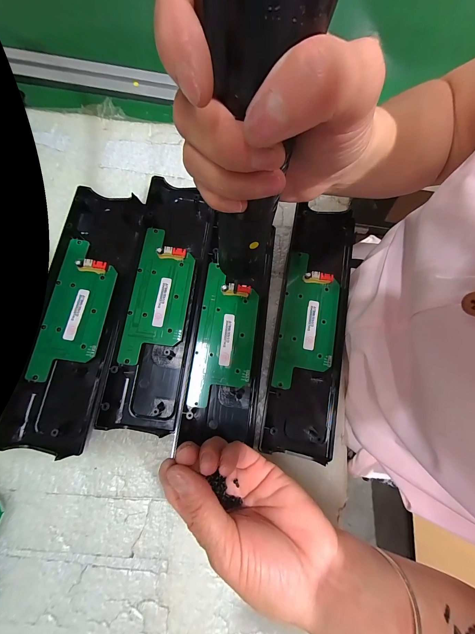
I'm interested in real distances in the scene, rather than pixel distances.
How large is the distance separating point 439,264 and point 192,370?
196 millimetres

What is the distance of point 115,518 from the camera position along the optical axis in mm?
216

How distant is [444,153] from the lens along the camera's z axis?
222mm

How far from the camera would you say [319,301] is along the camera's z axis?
257 millimetres

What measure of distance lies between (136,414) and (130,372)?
3.8 cm

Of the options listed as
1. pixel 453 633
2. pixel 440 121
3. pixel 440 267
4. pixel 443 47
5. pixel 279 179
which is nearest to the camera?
pixel 279 179

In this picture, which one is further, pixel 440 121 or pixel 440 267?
pixel 440 121

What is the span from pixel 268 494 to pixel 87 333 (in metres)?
0.20

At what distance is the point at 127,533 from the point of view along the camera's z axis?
215 mm

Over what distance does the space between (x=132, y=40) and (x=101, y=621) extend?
127.6 cm

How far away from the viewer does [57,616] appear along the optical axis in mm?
201

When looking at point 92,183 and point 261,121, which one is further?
point 92,183

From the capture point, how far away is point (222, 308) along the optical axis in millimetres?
251

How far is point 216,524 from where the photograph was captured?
147 millimetres

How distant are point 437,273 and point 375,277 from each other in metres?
0.11

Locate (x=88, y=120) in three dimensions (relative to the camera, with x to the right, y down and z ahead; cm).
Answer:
(-17.7, -23.4, 30.4)

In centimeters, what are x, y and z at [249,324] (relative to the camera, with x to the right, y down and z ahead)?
(1.2, 0.7, 25.1)

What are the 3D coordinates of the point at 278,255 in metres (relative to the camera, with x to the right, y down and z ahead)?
(0.045, -0.067, 0.279)

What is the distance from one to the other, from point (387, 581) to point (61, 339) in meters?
0.30

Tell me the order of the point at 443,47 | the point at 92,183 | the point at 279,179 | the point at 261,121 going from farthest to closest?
1. the point at 443,47
2. the point at 92,183
3. the point at 279,179
4. the point at 261,121

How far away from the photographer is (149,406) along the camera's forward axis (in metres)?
0.23

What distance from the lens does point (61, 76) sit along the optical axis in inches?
12.55

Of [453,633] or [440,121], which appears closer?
[453,633]
